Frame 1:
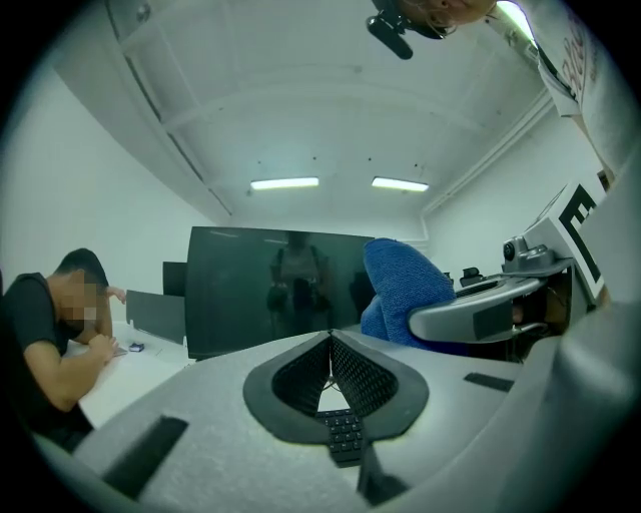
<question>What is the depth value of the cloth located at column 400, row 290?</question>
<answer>0.12 m.</answer>
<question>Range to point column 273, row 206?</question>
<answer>Somewhere near 3.76 m.</answer>
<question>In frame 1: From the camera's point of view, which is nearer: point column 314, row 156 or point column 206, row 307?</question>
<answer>Should be point column 206, row 307.</answer>
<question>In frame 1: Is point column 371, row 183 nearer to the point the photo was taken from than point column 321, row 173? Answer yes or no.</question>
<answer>Yes.</answer>
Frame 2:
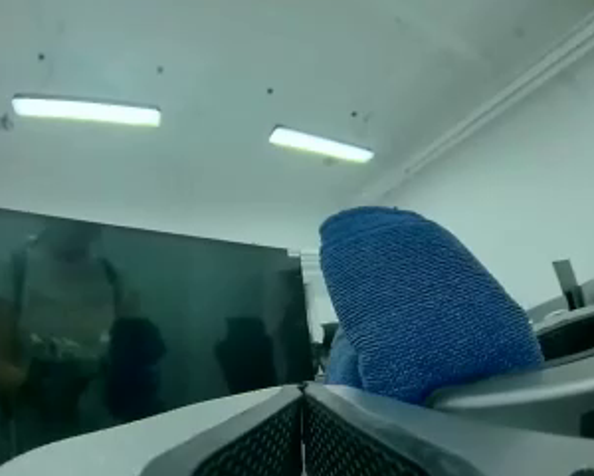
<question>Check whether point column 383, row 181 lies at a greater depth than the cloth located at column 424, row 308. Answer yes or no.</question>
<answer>Yes.</answer>
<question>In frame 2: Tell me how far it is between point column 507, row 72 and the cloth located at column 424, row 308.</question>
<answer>Roughly 4.00 m in a straight line.</answer>
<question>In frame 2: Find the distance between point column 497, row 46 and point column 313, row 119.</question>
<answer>Estimated: 2.12 m.</answer>
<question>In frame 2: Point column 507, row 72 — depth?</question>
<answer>That's 2.73 m.</answer>
